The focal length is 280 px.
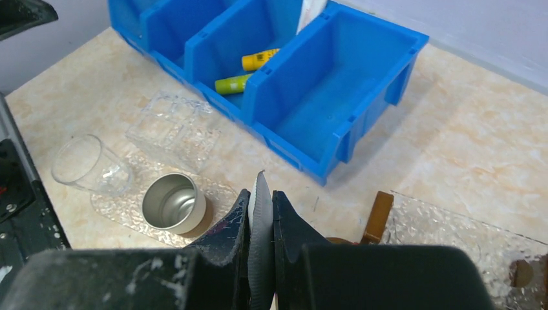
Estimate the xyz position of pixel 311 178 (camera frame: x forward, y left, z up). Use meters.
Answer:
(0.433, -0.058, -0.033)

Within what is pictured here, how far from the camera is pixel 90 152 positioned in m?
0.439

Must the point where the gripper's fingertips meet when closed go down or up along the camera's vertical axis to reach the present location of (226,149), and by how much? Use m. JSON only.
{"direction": "up", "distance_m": 0.033}

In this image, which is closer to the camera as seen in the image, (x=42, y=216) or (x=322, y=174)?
(x=322, y=174)

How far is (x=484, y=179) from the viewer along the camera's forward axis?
15.19 inches

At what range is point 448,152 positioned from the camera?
413 mm

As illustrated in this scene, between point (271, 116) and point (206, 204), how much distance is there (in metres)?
0.173

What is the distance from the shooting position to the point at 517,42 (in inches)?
17.50

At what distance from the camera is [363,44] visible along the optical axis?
0.454 m

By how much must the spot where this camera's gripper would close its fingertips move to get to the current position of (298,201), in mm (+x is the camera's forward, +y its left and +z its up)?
(271, -40, -46)

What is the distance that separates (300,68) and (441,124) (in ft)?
0.783

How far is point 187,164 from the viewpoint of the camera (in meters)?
0.451

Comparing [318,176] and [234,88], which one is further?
[234,88]

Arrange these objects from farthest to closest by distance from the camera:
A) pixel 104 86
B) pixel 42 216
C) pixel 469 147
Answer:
pixel 104 86
pixel 42 216
pixel 469 147

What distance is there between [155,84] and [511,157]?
0.648 meters

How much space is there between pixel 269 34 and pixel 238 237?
0.558 metres

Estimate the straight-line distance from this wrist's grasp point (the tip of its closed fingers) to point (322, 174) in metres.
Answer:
0.230

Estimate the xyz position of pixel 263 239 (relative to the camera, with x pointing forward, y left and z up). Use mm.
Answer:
(96, 4, -29)

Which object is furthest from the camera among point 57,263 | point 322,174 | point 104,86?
point 104,86

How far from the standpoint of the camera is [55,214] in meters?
0.490

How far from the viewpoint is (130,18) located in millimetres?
635

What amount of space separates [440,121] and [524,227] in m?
0.180

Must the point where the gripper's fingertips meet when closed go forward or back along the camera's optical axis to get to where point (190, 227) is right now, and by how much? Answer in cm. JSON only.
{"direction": "forward", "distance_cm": 22.1}

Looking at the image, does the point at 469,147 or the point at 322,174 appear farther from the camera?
the point at 469,147

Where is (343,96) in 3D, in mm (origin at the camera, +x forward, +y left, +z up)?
(491, -122, 106)

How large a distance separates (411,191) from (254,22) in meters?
0.403

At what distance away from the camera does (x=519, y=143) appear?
1.314ft
